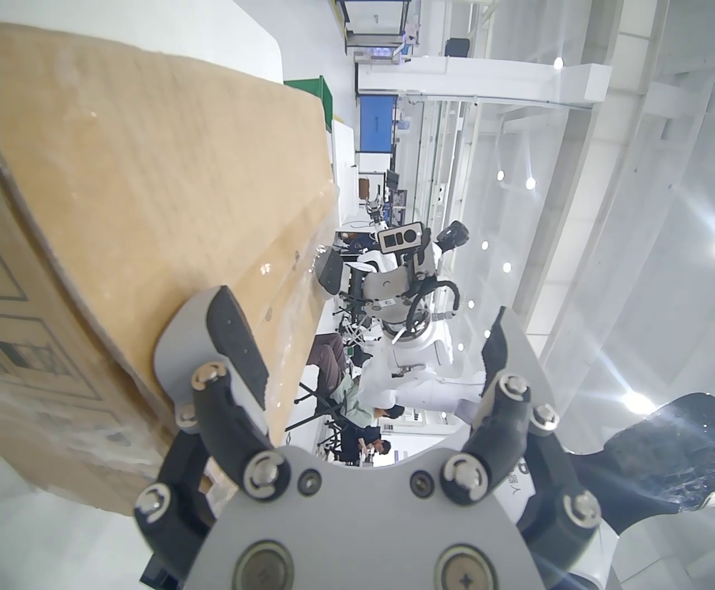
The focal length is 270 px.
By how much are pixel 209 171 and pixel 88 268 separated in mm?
62

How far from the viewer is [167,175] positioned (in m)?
0.084

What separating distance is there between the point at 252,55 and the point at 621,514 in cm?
98.8

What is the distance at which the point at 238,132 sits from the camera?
124 mm

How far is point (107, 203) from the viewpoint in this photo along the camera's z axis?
0.213 ft

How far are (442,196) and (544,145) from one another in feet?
7.203

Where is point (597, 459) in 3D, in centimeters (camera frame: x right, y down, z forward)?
(43.2, 30.7, 46.2)

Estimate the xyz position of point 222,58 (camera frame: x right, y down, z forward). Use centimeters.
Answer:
(-19.7, -32.4, 34.5)

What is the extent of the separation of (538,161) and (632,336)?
11.356ft

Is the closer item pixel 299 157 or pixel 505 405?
pixel 505 405

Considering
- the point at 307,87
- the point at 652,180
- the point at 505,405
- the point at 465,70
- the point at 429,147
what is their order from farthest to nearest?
the point at 429,147 → the point at 465,70 → the point at 652,180 → the point at 307,87 → the point at 505,405

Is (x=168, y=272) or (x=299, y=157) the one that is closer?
(x=168, y=272)

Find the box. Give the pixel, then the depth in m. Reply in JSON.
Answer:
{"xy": [139, 166], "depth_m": 0.073}

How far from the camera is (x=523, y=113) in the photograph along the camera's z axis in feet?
16.418

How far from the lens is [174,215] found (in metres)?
0.089

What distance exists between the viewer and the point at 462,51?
4.437 meters

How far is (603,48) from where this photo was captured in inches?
132.39

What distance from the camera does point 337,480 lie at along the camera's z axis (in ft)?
0.187
